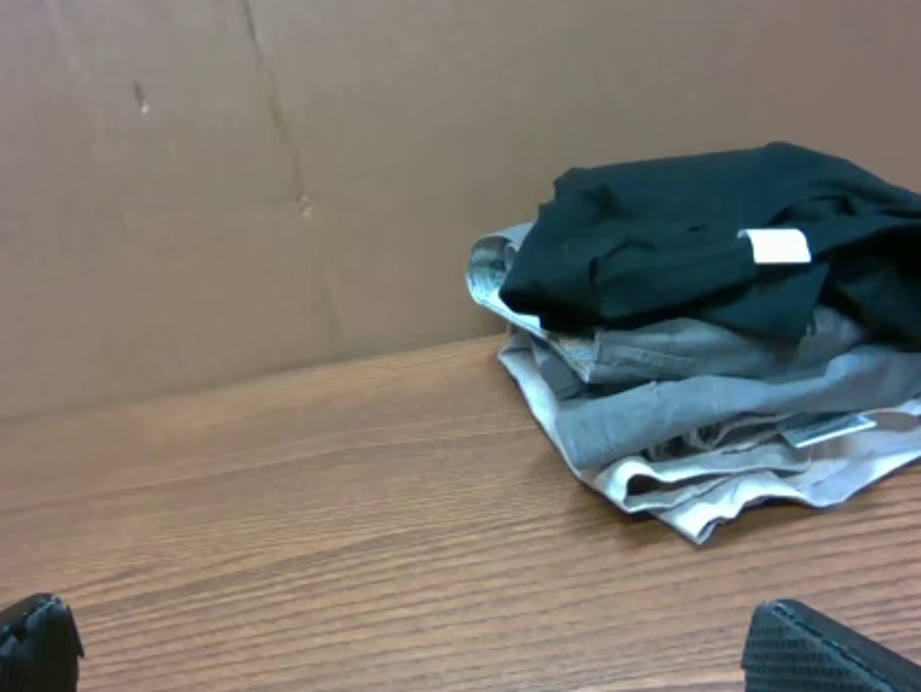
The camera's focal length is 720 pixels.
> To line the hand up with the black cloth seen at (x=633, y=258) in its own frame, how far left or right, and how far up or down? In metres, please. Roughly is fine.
right: 0.11, then down: 0.03
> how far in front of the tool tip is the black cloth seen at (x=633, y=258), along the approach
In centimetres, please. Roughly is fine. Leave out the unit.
29
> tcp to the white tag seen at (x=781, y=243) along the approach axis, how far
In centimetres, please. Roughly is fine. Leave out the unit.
28
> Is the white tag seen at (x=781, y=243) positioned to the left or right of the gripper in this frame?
right
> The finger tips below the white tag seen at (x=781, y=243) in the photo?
yes
